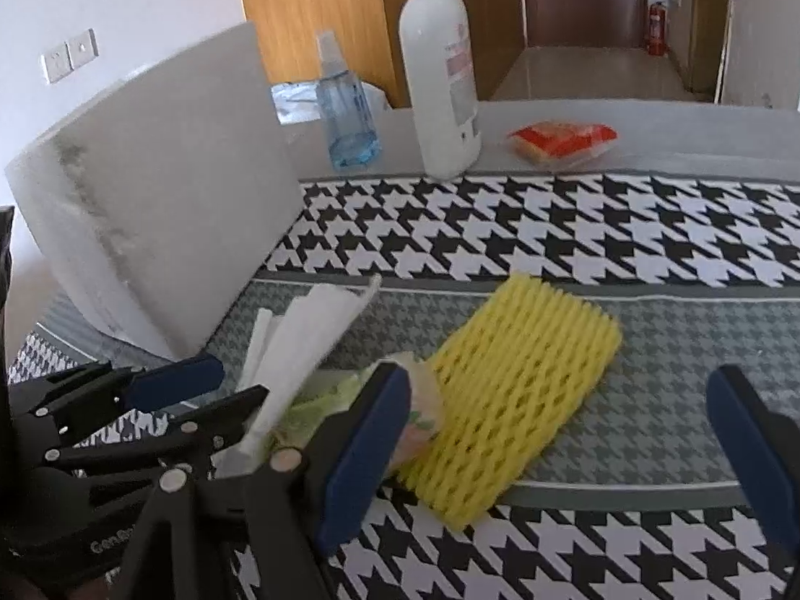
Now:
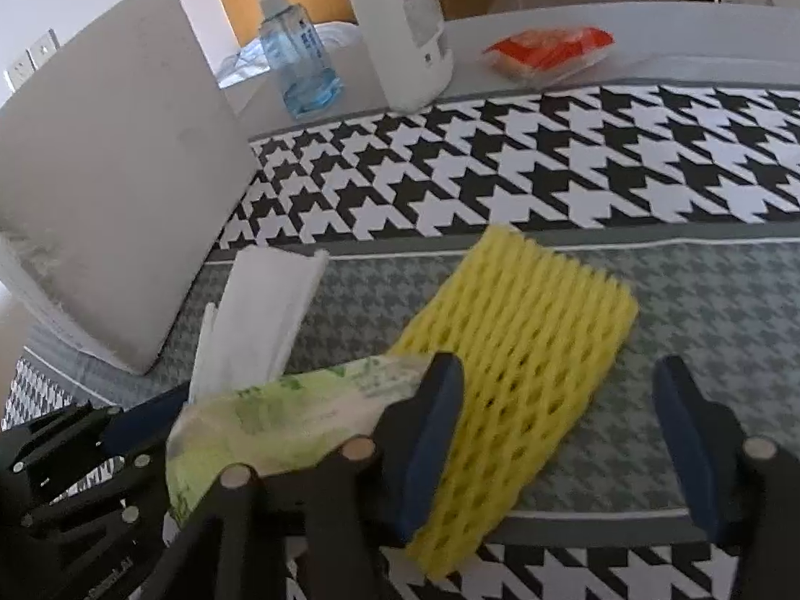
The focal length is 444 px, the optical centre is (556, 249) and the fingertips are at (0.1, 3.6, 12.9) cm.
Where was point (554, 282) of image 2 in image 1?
[561, 315]
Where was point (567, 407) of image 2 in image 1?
[566, 404]
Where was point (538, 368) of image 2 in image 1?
[547, 373]
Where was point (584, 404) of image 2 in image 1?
[577, 405]
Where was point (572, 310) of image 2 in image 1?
[574, 334]
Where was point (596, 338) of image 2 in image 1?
[590, 356]
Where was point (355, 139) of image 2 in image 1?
[395, 196]
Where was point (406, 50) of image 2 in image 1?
[448, 128]
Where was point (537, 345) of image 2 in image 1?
[546, 357]
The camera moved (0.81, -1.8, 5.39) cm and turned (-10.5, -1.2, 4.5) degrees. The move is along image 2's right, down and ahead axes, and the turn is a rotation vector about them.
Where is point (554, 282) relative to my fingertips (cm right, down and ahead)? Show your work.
Same point in image 1: (561, 315)
Lens distortion: small
With the camera's turn undone = (561, 315) rotated by (10.5, 1.2, -4.5) degrees = (572, 232)
Parallax in y = 232 - 282 = -50 px
Pixels from centre = 232 - 249 = -17 px
Depth = (focal length · move down - pixels from centre · move ahead) / parallax = (444 · (-1.8) - (-17) · 5.39) / (-50) = (-799.2 - (-91.63)) / (-50) = -707.57 / (-50) = 14.2 cm
Right of the camera = (x - centre x) · depth / focal length = (554 - 556) · 14.2 / 444 = -0.1 cm
Down from the camera = (y - centre y) · depth / focal length = (282 - 249) · 14.2 / 444 = 1.1 cm
From the fingertips = (right, down, depth) - fingertips = (-0.1, 1.1, 14.2) - (0.1, 3.6, 12.9) = (-0.2, -2.5, 1.3) cm
Between the fingers? no
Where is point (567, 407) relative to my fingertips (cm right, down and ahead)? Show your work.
Same point in image 1: (566, 404)
Lens distortion: small
With the camera's turn undone = (566, 404) rotated by (10.5, 1.2, -4.5) degrees = (583, 316)
Parallax in y = 316 - 407 = -91 px
Pixels from centre = 316 - 249 = 67 px
Depth = (focal length · move down - pixels from centre · move ahead) / parallax = (444 · (-1.8) - 67 · 5.39) / (-91) = (-799.2 - 361.13) / (-91) = -1160.33 / (-91) = 12.8 cm
Right of the camera ≈ 0.3 cm
Down from the camera ≈ 4.7 cm
From the fingertips = (right, down, depth) - fingertips = (0.3, 4.7, 12.8) - (0.1, 3.6, 12.9) = (0.2, 1.1, -0.1) cm
Between the fingers? yes
